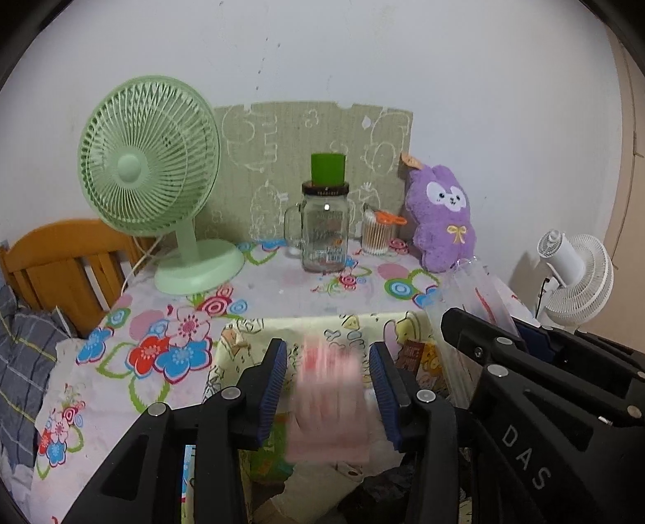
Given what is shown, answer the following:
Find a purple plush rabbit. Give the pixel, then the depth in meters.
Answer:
(443, 219), 0.405 meters

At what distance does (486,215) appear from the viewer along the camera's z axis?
541mm

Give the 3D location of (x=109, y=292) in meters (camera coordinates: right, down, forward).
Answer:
(-0.573, 0.069, 0.498)

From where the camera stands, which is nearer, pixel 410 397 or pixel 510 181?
pixel 410 397

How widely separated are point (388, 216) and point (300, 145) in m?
0.210

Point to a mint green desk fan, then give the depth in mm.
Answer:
(158, 190), 242 mm

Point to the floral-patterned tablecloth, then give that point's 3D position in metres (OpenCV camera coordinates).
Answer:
[167, 335], at (-0.202, 0.091, 0.274)

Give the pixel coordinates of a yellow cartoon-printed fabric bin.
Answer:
(364, 326)

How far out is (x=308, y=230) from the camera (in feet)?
1.234

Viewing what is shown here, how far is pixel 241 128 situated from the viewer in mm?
412

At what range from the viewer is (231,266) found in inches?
15.97

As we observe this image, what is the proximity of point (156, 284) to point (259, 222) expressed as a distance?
9.37 inches

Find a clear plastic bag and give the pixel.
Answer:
[476, 298]

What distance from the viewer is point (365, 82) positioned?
0.388m

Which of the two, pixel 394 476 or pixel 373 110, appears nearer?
pixel 394 476

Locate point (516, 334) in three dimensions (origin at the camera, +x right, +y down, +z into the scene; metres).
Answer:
(0.090, 0.032, 0.089)

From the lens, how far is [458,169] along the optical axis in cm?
48.2

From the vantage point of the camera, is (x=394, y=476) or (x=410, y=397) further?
(x=394, y=476)

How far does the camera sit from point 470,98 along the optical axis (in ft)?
1.314

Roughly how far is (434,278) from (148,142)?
1.495 feet

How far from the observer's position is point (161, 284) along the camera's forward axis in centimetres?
35.9

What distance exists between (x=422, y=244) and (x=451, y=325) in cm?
33.8
